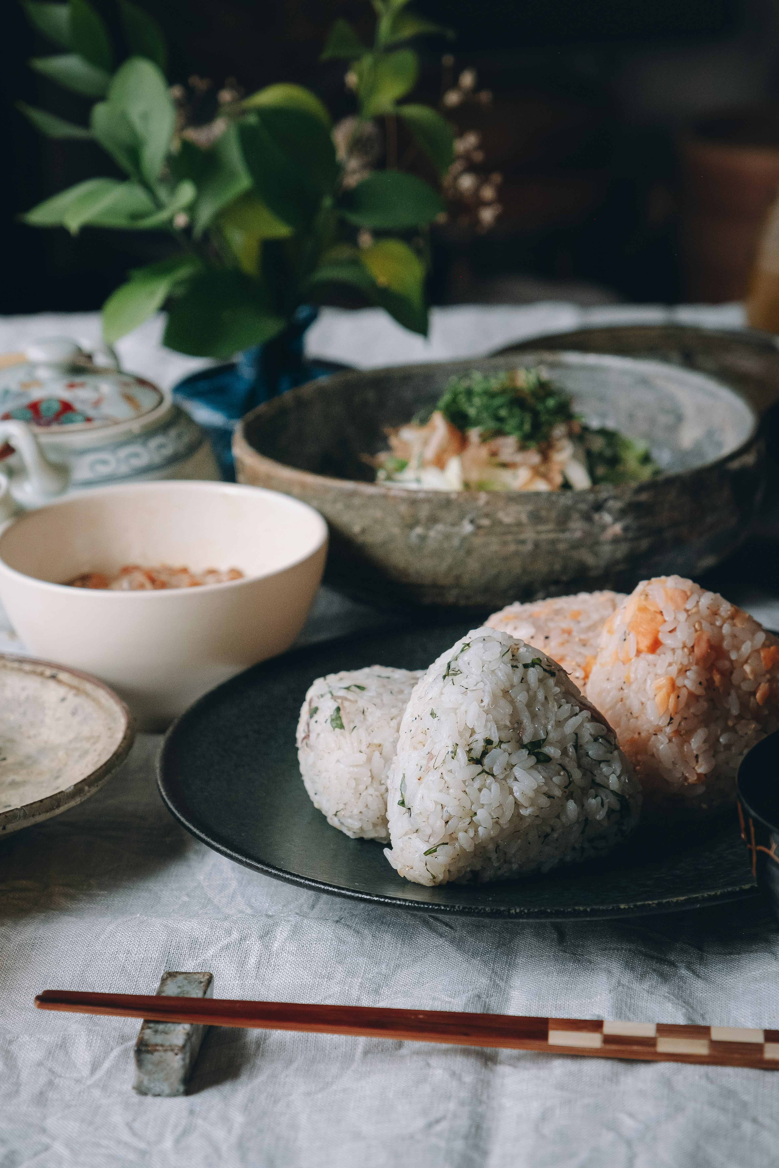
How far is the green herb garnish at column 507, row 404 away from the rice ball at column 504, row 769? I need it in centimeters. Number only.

26.6

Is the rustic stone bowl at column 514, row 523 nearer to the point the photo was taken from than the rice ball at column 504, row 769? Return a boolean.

False

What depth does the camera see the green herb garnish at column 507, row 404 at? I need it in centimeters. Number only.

78.4

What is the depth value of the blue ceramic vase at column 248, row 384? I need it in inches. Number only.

35.8

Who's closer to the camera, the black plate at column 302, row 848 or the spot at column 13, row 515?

black plate at column 302, row 848

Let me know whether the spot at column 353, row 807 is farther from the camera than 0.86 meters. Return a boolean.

False

